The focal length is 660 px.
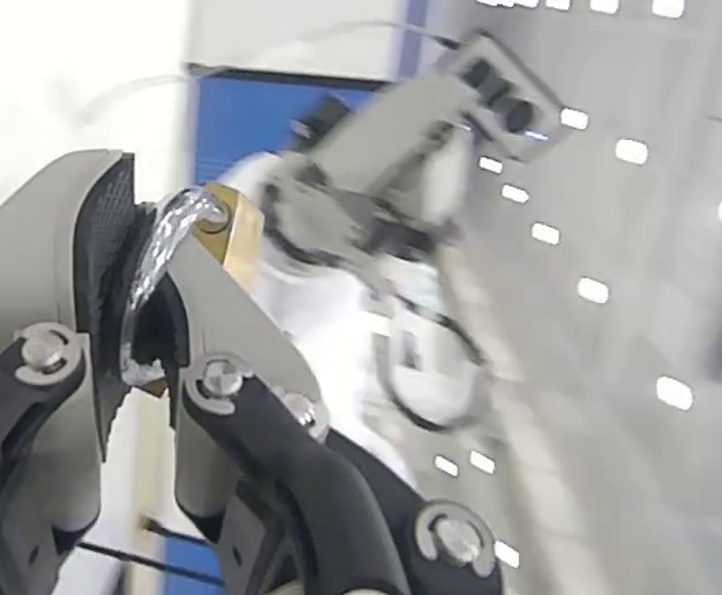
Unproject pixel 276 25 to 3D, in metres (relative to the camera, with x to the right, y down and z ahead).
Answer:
(-0.363, -1.289, 3.044)

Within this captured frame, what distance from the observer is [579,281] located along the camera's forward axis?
11150mm

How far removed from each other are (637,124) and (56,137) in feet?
36.216

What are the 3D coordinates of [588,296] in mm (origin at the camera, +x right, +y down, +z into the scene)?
(3207, -55, 11027)

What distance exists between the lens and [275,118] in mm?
3253

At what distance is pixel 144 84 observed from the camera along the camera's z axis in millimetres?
591

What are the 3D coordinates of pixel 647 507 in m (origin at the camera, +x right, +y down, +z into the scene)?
(3.400, 2.553, 9.677)

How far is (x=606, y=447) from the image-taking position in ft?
34.238

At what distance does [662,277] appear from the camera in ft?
32.342

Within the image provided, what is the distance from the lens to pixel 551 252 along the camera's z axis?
1145.8 centimetres

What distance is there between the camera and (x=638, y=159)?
10.331 meters

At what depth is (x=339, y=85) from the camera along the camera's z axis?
317.5 centimetres

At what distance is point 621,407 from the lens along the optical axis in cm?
1028.7
